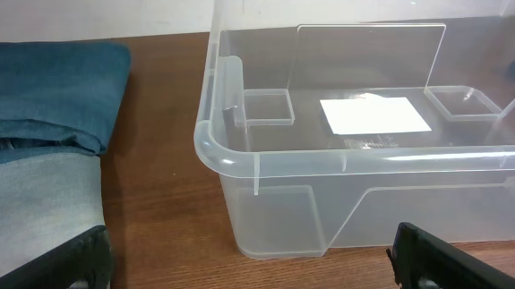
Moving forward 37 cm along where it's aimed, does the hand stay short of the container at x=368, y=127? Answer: No
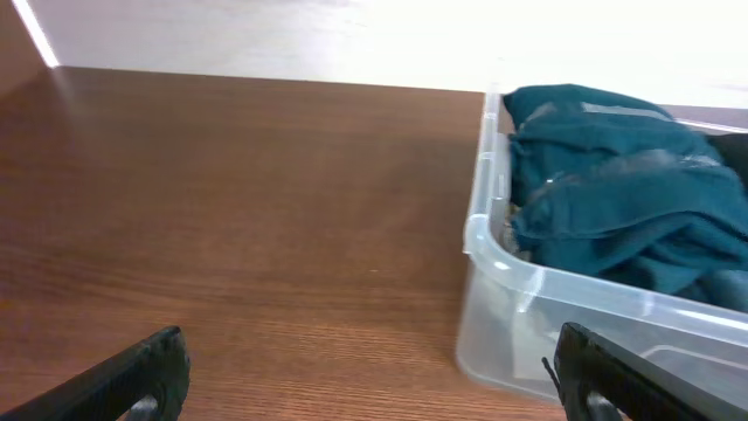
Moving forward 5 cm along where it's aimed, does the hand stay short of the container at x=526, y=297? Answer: Yes
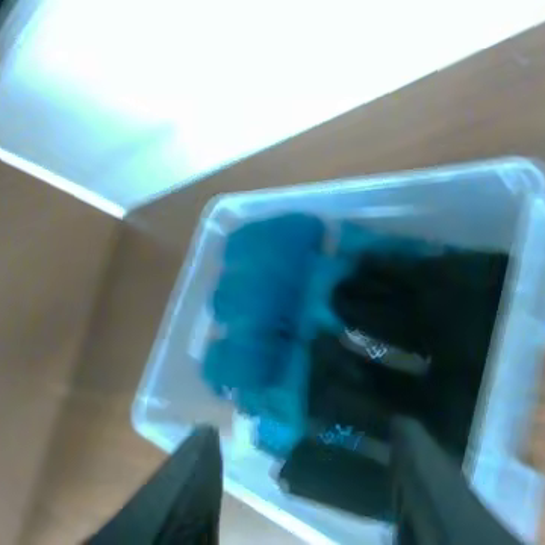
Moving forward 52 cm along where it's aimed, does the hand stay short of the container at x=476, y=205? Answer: No
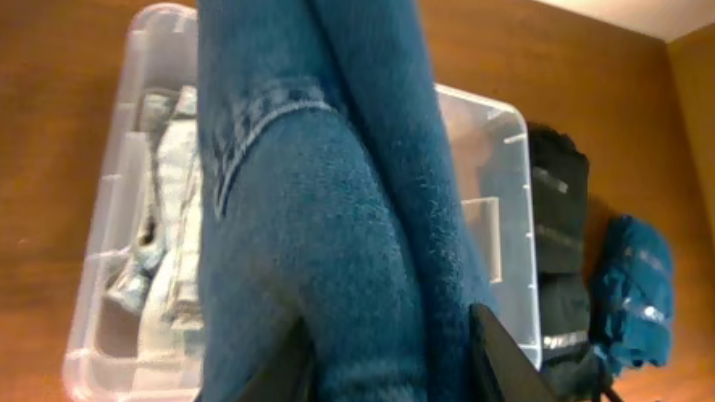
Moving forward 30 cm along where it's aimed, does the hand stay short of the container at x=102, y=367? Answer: No
